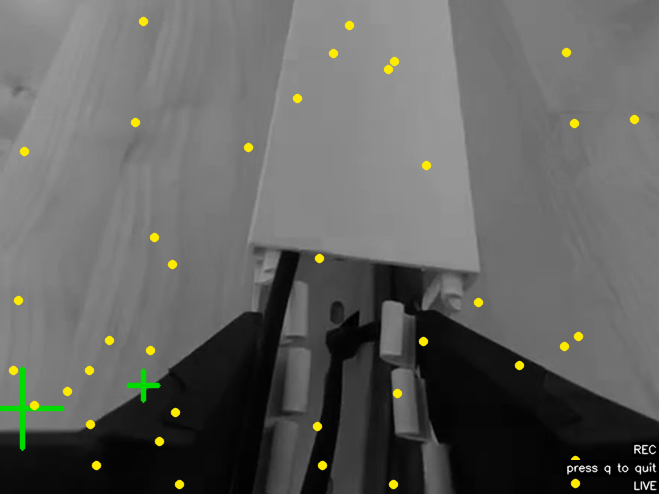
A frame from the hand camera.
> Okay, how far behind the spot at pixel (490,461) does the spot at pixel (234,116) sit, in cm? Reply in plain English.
Estimated 12.0cm.
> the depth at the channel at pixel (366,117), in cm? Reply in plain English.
The depth is 11.7cm.
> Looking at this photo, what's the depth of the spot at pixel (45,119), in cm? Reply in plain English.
It's about 18.5cm away.
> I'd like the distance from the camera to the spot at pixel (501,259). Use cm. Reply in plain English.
About 16.8cm from the camera.
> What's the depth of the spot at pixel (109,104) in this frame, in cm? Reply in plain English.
Approximately 19.3cm.
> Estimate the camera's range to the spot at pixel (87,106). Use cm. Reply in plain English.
19.1cm, roughly.
